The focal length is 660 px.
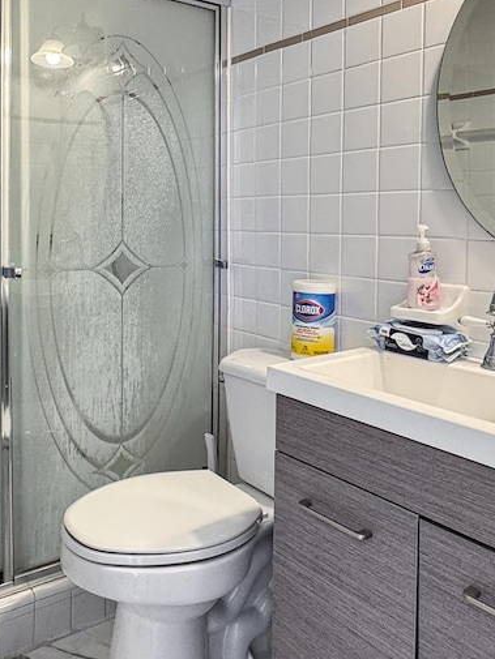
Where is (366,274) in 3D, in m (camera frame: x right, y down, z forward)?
(0.29, -0.14, 1.66)

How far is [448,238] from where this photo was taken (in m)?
1.46

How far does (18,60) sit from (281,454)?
4.00 feet

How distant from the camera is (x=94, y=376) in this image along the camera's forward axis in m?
1.95

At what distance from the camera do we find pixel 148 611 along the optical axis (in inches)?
57.6

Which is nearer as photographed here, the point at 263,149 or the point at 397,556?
the point at 397,556

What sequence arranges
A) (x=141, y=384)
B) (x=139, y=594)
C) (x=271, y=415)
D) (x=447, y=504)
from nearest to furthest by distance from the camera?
(x=447, y=504) < (x=139, y=594) < (x=271, y=415) < (x=141, y=384)

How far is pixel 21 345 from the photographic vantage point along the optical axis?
5.89 ft

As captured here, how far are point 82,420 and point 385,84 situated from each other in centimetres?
125

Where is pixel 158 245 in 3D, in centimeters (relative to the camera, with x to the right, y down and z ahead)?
(-28, -26, 202)

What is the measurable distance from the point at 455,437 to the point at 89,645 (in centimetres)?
133

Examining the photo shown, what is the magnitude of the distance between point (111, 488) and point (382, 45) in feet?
4.15

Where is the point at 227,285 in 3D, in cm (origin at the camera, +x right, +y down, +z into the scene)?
(-7, -15, 213)

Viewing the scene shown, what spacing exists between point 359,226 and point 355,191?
9 cm

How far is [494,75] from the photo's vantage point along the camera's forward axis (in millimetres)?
1343

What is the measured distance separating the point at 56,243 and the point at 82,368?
0.38 meters

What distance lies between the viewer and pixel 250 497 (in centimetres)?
165

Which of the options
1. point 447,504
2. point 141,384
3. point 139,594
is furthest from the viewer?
point 141,384

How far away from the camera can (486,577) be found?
1006mm

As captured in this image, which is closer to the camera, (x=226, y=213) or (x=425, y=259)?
(x=425, y=259)

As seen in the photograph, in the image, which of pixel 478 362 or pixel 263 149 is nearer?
pixel 478 362

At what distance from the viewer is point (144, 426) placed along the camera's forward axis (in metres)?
2.09

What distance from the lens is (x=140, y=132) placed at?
193 centimetres
